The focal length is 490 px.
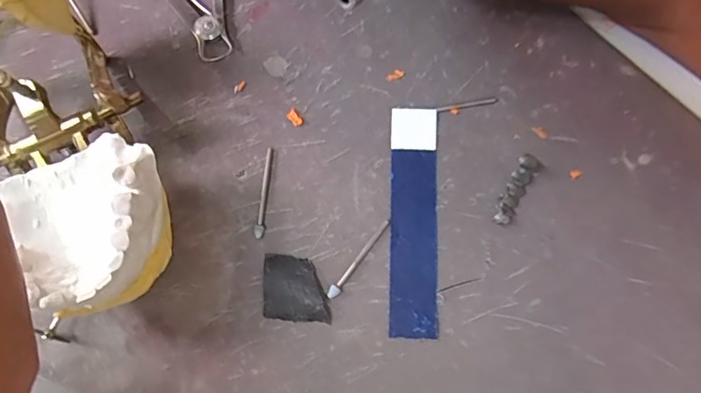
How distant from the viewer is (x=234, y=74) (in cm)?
23.7

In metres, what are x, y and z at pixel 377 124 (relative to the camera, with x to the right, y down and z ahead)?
(0.013, -0.034, 0.230)

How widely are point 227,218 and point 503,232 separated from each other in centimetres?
12.5

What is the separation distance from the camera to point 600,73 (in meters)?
0.232

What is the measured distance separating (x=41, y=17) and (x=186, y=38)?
2.40 inches

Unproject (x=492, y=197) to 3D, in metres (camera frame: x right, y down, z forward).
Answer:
(0.064, 0.001, 0.221)

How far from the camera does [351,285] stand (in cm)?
21.5

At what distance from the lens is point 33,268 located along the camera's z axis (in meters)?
0.182

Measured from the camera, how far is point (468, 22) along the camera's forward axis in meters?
0.239

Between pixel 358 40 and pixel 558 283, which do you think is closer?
pixel 558 283

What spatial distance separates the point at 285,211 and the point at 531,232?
111 mm

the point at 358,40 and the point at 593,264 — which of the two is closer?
the point at 593,264

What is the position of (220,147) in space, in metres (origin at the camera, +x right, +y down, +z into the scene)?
(-0.061, -0.023, 0.230)

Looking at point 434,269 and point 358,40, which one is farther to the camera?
point 358,40

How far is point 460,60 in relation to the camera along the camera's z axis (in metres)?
0.235

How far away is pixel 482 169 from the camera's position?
22.4 centimetres

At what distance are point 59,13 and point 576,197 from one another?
241 mm

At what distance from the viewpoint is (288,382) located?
20.8 centimetres

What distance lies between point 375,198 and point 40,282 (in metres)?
0.136

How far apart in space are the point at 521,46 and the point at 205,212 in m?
0.169

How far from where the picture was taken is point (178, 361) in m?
0.211
